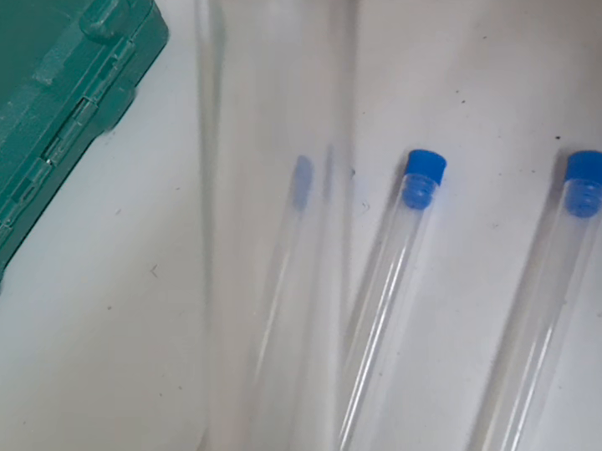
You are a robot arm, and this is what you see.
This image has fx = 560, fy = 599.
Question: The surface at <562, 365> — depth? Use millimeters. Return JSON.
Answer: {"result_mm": 201}

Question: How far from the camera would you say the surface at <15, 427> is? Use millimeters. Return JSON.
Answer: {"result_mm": 261}

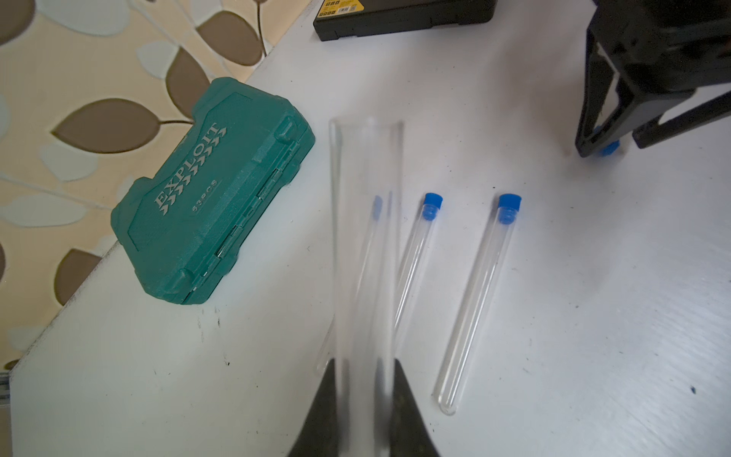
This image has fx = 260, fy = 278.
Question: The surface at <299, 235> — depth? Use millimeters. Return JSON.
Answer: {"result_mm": 277}

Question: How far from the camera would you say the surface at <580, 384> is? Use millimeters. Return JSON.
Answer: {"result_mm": 161}

